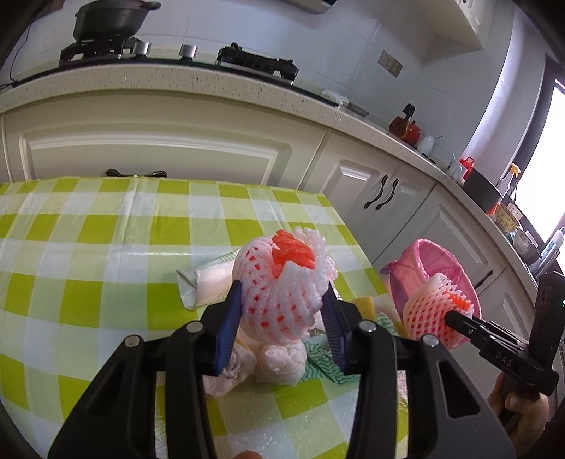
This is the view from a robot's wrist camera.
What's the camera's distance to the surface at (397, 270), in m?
0.378 meters.

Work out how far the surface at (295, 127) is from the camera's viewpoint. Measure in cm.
39.3 centimeters.

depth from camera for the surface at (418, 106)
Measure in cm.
90.6 centimeters.

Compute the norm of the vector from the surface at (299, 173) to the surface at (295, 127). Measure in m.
0.117 meters.

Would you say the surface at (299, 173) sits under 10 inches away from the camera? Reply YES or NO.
NO.

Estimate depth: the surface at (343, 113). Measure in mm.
370 millimeters.

